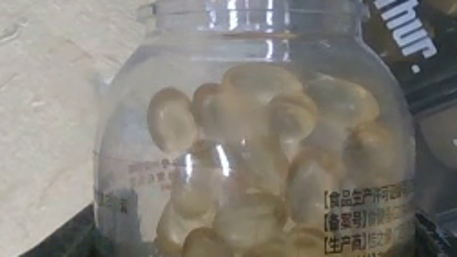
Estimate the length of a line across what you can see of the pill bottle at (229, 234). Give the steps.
Real span ≈ 4.7 cm
Endpoints: (98, 234), (410, 234)
Span in the image = 410 - 98 = 312 px
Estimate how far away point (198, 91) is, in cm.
10.0
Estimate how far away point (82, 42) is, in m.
0.18
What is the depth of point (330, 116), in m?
0.10
